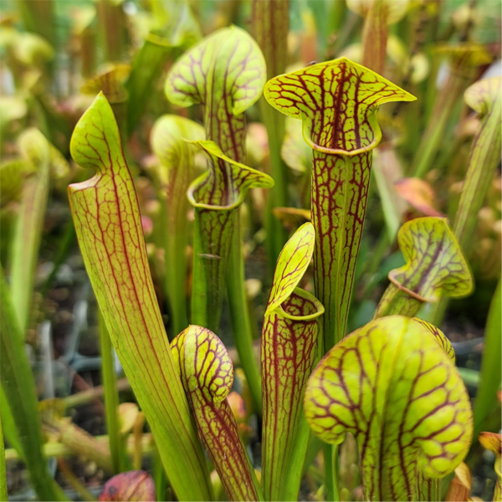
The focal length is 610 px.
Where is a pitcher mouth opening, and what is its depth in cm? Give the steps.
Location: (342, 150)
Edges: (304, 140), (381, 136)
Span in the image = sqrt((381 - 304)^2 + (140 - 136)^2) = 77 px
Physical span ≈ 3.7 cm
Depth = focal length * physical span / span in the image = 610 * 3.7 / 77 = 29.3 cm
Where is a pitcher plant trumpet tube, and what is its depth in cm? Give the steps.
Location: (132, 297)
Edges: (82, 116), (189, 498)
Span in the image = sqrt((189 - 82)^2 + (498 - 116)^2) = 397 px
Physical span ≈ 19.4 cm
Depth = focal length * physical span / span in the image = 610 * 19.4 / 397 = 29.8 cm
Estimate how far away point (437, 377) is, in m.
0.245
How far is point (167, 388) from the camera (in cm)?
30.9
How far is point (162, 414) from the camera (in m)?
0.312
